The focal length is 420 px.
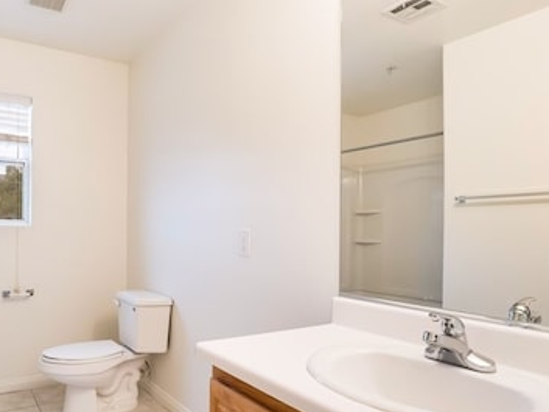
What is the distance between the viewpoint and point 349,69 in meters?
1.52

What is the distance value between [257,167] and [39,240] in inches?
69.0

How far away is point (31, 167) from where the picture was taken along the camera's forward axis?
8.60 ft

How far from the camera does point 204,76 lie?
2209 mm

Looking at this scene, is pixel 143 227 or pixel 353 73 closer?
pixel 353 73

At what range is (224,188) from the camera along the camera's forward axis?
2.03 metres

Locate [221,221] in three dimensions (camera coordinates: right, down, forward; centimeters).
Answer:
(-27, 8, 204)

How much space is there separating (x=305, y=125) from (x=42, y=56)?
6.97 ft

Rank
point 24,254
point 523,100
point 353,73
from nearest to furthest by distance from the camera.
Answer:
point 523,100 → point 353,73 → point 24,254

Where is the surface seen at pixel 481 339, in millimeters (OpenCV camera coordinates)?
(495, 333, 1116)

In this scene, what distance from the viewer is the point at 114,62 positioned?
3029mm

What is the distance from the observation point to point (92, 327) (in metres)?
2.82

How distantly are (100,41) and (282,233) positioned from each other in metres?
1.94

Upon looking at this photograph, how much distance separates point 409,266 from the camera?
138 centimetres

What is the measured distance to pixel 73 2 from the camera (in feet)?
7.26

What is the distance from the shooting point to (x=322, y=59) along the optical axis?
1589 mm

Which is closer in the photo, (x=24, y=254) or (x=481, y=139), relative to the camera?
(x=481, y=139)

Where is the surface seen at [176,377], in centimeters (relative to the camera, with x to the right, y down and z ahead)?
(-58, 101, 236)

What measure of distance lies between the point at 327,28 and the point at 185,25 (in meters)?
1.13

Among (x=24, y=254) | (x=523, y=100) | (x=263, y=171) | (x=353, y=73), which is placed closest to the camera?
(x=523, y=100)

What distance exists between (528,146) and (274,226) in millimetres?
886

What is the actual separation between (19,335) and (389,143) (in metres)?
2.55

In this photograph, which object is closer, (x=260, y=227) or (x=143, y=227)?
(x=260, y=227)
